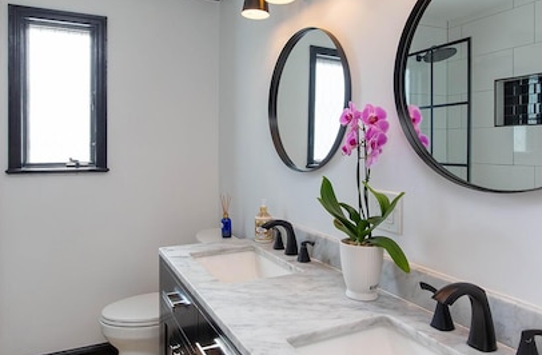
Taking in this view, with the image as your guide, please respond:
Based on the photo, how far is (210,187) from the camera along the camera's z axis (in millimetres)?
2724

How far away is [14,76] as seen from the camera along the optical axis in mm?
2145

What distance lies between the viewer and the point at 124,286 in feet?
8.19

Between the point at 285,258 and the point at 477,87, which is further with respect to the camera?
the point at 285,258

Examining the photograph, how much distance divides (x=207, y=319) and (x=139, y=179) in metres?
1.51

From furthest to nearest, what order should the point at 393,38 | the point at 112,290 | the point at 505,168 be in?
the point at 112,290 → the point at 393,38 → the point at 505,168

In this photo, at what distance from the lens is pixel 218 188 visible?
274 cm

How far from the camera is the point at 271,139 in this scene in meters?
2.01

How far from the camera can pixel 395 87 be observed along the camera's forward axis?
1254mm

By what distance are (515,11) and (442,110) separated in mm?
294

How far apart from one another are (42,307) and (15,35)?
1.55 metres

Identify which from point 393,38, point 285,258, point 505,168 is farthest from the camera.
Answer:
point 285,258

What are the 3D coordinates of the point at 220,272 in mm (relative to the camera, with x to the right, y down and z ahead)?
(-224, 417, 1772)

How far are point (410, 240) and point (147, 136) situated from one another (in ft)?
5.95

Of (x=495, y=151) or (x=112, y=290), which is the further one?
(x=112, y=290)

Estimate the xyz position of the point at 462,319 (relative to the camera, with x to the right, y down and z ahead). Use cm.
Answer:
(48, 36, 105)

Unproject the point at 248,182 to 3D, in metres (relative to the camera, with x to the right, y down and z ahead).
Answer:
(-0.13, 0.02, 2.30)

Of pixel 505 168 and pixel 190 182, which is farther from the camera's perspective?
pixel 190 182

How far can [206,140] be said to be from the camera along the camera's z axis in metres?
2.70

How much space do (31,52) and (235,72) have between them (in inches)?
46.8

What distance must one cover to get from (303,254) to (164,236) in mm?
1283

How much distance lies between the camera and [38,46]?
2.24m

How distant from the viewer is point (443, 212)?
1.15 m
